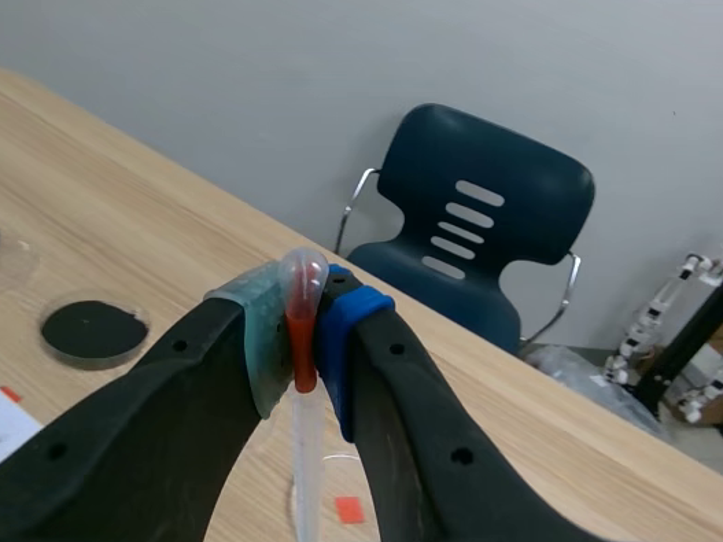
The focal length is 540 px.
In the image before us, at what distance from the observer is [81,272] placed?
1.687 ft

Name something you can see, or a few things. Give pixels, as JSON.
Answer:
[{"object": "pipette", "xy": [303, 469]}]

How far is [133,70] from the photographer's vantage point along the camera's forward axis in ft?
3.493

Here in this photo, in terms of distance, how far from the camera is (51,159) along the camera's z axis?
0.654 m

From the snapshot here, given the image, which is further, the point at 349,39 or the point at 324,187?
the point at 324,187

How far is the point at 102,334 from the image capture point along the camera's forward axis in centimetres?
45.6

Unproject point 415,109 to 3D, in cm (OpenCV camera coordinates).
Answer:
(11.1, -33.8, 112.5)

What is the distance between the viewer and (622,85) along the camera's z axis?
1.241m

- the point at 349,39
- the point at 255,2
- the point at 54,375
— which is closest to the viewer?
the point at 54,375

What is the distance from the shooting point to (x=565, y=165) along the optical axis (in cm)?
110.1

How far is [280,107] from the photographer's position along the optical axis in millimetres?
1161

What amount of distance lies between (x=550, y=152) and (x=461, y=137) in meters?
0.187

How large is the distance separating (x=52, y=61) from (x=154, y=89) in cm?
19.0

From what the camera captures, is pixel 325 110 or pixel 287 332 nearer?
pixel 287 332

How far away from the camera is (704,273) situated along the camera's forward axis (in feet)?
5.000

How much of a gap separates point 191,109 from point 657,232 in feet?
4.272

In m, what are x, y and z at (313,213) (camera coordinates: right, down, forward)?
(-0.120, -0.143, 1.338)

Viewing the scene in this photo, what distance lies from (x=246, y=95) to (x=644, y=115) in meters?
0.943
